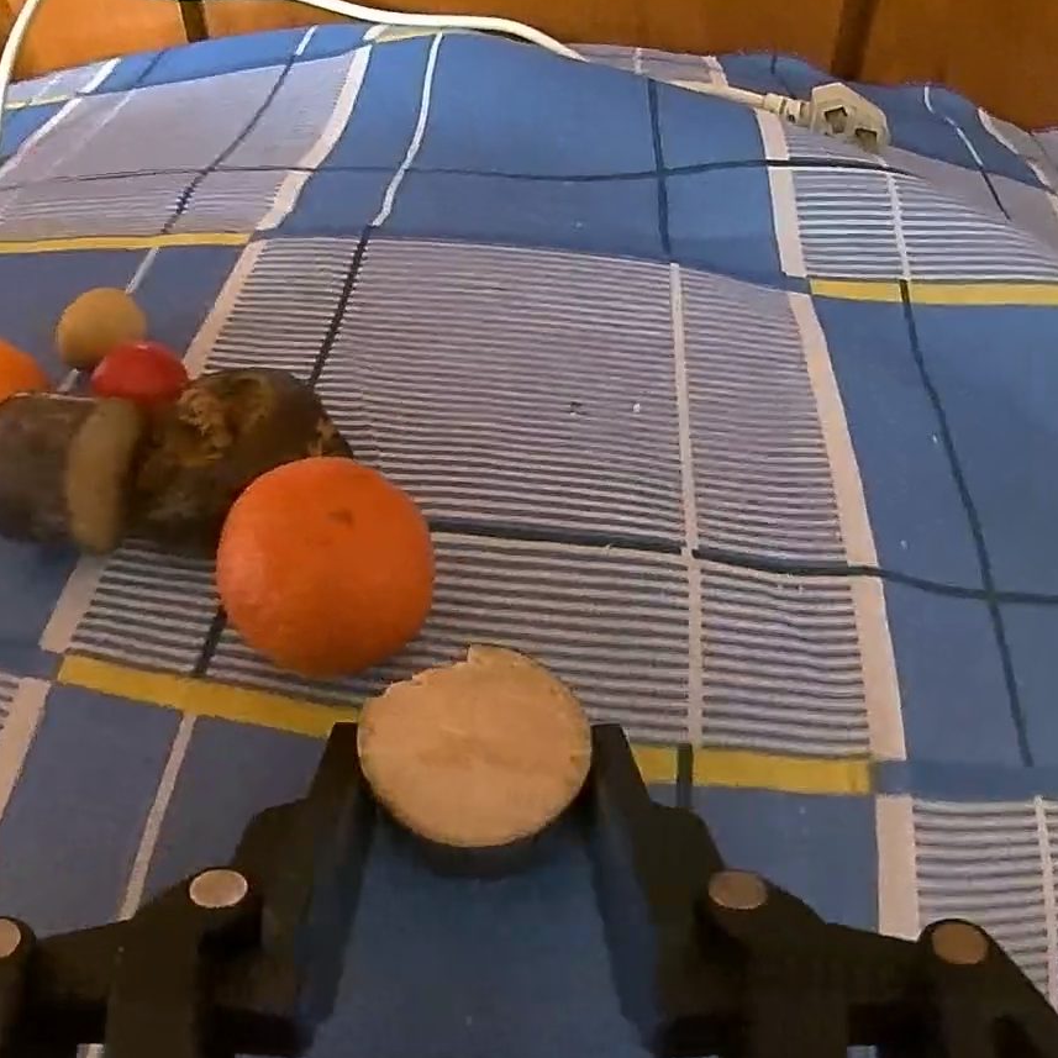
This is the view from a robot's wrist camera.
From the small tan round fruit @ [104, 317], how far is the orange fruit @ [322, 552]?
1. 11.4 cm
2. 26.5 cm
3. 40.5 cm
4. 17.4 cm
1. 11.4 cm
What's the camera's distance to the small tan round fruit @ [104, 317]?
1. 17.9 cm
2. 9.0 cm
1. 17.9 cm
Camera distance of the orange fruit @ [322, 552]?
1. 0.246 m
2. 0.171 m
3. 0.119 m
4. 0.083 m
3. 0.119 m
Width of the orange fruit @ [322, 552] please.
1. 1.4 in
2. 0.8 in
1. 1.4 in
